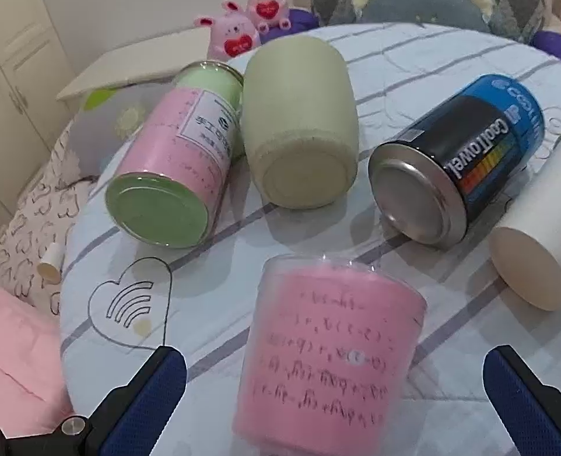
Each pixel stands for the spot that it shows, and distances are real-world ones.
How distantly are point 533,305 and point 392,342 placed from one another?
0.10m

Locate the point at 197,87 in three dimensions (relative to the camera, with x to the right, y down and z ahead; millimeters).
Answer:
(-59, -96, 230)

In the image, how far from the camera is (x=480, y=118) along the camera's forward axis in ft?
0.53

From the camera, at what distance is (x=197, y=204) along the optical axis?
19.1cm

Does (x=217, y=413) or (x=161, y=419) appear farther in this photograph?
(x=217, y=413)

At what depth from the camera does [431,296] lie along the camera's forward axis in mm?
168

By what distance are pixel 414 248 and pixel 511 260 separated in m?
0.06

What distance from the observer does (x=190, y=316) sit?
7.44 inches

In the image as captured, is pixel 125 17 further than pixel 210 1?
Yes

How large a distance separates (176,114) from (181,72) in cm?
6.9

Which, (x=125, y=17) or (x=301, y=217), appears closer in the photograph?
(x=301, y=217)

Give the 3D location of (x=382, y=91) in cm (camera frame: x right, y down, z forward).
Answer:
(8.7, -12.1, 29.1)

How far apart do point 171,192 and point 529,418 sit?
181mm

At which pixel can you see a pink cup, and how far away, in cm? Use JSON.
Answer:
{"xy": [329, 364], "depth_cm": 10.5}

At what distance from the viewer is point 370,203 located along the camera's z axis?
0.704 feet

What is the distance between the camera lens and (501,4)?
2.261 feet

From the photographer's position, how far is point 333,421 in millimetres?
98

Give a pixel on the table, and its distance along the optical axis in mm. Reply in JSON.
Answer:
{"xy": [470, 445], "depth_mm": 117}

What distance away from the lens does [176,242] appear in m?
0.21
